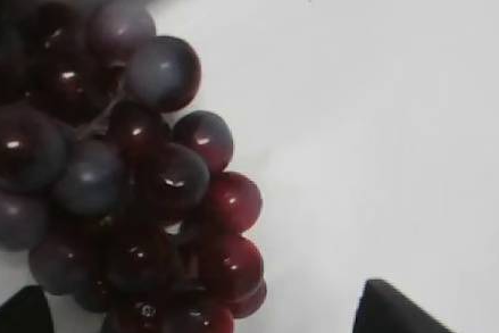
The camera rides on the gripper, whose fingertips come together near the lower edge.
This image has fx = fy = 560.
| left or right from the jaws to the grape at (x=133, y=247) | Left. |
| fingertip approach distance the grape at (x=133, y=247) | 0.3 in. |
